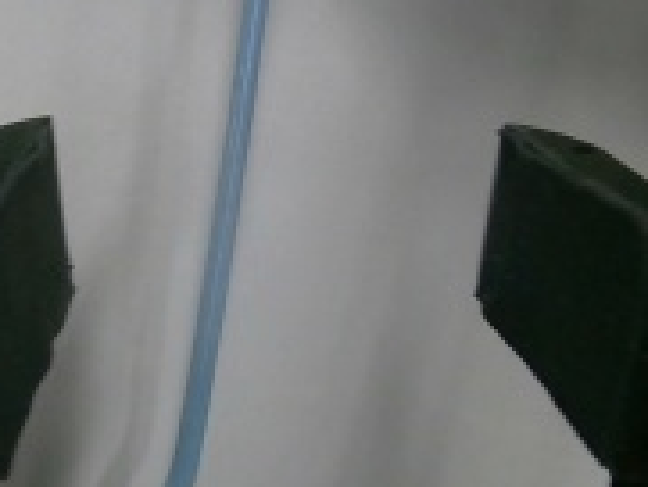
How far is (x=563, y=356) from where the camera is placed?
3.97 inches

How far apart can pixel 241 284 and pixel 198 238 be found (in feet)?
0.043

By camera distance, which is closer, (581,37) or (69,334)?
(69,334)

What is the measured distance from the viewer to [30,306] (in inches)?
3.68

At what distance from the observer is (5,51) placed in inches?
6.03

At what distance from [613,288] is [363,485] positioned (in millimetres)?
84

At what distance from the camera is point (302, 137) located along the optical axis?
0.579 ft

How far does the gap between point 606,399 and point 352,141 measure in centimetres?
10.2

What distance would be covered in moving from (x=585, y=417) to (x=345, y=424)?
0.071 m

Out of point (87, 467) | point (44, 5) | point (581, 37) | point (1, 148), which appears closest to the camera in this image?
point (1, 148)

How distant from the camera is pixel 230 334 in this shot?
0.511 ft

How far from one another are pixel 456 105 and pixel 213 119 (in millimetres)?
64

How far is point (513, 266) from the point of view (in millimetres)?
112

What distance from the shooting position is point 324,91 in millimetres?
183

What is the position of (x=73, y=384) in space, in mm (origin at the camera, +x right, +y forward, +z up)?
(-47, 140, -26)

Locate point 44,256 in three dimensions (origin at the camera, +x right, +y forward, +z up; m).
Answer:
(-0.037, 0.099, -0.002)

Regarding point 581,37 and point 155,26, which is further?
point 581,37

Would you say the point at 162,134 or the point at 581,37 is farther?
the point at 581,37

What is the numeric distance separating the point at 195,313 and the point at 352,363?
3.5 centimetres

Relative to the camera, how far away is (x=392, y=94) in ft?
0.625

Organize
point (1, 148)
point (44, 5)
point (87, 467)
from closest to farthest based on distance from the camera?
point (1, 148), point (87, 467), point (44, 5)

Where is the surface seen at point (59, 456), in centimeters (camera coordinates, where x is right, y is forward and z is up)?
(-4.8, 13.5, -3.8)

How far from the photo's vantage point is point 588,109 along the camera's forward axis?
21.6 centimetres
